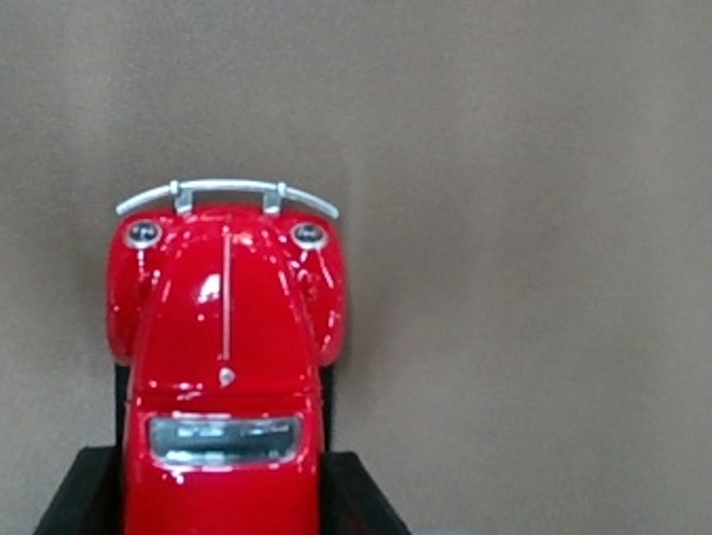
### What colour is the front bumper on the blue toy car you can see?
The toy car is red, not blue, and its front bumper is silver.

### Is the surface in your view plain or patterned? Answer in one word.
Plain

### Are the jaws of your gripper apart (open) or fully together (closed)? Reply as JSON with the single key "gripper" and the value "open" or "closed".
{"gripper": "open"}

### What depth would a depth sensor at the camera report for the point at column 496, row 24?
~16.5 centimetres

